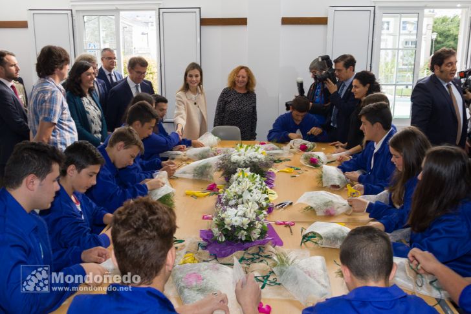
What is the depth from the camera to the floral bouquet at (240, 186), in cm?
229.5
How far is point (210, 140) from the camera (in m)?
4.676
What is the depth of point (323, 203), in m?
2.637
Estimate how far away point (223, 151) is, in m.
4.156
